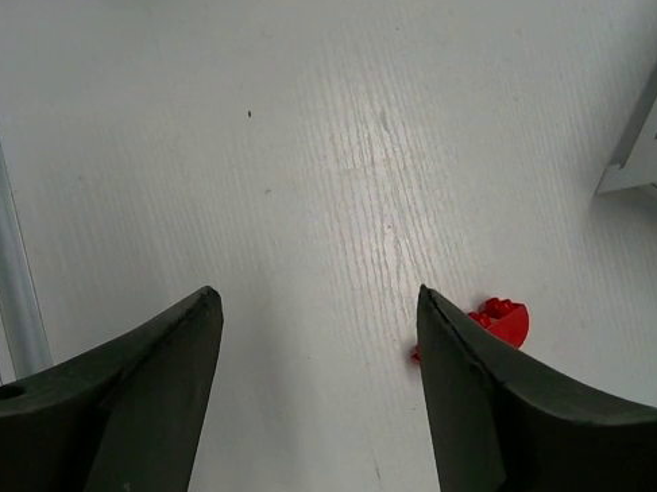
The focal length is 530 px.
**Question:** Is the separation between pixel (466,392) and the camera under 0.2m?
[a] Yes [b] No
**Answer:** [a]

**Question:** What's the depth to pixel (232,434)?
[a] 0.293m [b] 0.451m [c] 0.190m
**Answer:** [a]

**Question:** Say which is more distant from the camera: pixel (576,237) or pixel (39,396).
[a] pixel (39,396) [b] pixel (576,237)
**Answer:** [b]

**Question:** What's the as-the-crow-flies distance from pixel (466,392) to pixel (568,23)?
[a] 0.305m [b] 0.162m
**Answer:** [a]

